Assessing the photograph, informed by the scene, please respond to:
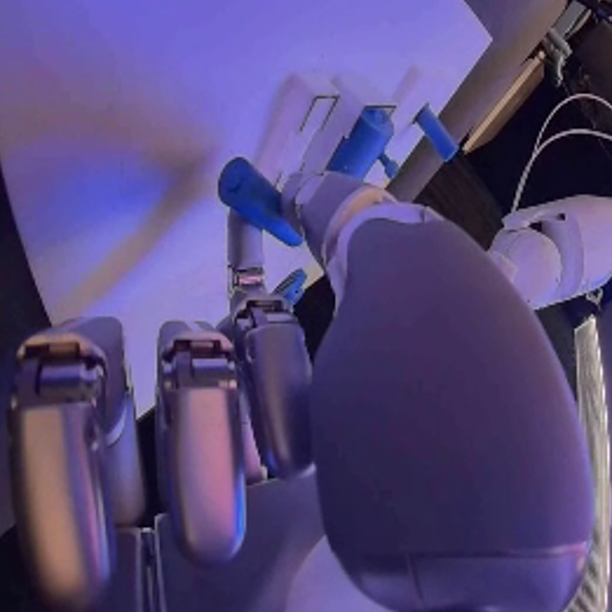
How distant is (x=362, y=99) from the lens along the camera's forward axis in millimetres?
139

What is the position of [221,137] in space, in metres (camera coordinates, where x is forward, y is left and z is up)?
(0.119, 0.035, 0.055)

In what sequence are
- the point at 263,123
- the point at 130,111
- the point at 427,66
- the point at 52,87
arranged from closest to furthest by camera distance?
the point at 52,87
the point at 130,111
the point at 263,123
the point at 427,66

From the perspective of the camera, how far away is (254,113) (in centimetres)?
12.2

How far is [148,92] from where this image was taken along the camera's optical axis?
0.265 feet

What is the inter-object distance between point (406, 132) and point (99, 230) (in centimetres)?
25.0

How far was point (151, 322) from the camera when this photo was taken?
18.4 cm

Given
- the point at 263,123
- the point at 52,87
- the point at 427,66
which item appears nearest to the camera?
the point at 52,87

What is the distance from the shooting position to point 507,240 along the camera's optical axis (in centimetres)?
32.4

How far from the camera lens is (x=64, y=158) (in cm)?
7.3

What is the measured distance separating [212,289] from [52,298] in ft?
0.399

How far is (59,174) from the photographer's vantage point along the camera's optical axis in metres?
0.075

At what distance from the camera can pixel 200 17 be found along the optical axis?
0.074m

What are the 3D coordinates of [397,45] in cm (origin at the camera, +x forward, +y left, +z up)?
(15.2, -5.2, 11.9)

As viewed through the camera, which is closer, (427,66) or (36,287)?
(36,287)

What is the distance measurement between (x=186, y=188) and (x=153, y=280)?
2.02 inches

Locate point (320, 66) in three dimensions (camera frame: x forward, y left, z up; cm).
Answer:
(12.7, -0.6, 8.7)

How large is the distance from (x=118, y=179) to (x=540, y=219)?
43.7 centimetres

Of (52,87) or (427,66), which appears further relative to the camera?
(427,66)

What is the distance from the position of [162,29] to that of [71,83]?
0.090ft

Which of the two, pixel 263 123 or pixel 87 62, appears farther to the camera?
pixel 263 123

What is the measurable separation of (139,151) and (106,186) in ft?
0.049

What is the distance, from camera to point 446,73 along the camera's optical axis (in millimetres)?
230
